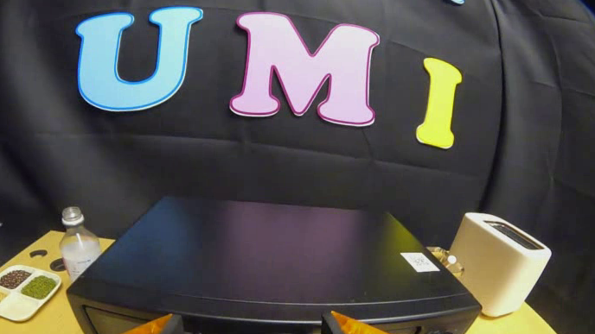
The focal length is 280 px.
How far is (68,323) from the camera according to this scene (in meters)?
0.243

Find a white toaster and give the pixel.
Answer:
(501, 262)

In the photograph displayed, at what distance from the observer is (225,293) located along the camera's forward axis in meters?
0.168

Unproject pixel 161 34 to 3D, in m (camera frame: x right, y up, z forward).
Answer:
(-0.300, 0.380, 0.550)

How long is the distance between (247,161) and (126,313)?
1.787ft

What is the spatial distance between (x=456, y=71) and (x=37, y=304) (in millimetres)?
1212

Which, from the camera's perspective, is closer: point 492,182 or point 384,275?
point 384,275

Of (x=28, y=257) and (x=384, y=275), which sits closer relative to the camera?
(x=384, y=275)

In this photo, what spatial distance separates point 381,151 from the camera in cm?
74.7

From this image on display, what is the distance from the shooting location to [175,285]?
0.544ft

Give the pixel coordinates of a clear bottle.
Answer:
[79, 243]

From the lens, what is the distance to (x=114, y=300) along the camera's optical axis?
13.4cm

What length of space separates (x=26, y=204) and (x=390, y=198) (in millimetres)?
1029

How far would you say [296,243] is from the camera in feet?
0.843

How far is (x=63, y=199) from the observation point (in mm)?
538

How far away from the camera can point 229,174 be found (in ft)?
2.161

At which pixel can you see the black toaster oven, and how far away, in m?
(266, 262), 0.216 m

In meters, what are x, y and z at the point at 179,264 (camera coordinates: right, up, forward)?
(-0.090, -0.085, 0.192)

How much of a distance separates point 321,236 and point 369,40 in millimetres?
647

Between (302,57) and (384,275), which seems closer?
(384,275)
